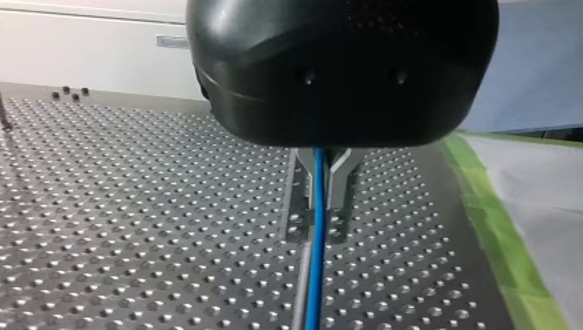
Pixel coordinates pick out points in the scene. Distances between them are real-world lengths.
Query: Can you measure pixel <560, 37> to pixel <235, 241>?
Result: 659mm
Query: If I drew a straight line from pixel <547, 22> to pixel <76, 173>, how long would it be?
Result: 748mm
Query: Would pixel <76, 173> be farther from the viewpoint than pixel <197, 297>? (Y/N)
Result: Y
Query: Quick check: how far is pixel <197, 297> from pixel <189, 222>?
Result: 94mm
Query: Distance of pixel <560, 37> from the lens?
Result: 694mm
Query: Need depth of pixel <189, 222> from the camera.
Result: 377mm
